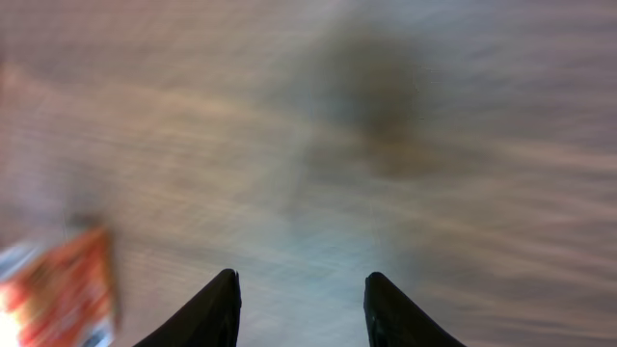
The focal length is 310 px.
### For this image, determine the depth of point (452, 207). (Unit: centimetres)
13 cm.

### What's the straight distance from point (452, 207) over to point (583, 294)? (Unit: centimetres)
6 cm.

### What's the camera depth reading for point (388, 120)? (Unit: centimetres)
12 cm.

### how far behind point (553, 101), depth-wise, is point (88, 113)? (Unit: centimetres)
4 cm.

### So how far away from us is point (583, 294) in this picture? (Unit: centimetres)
13 cm.

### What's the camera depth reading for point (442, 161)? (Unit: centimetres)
12 cm.

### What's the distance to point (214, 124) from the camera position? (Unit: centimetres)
13 cm.

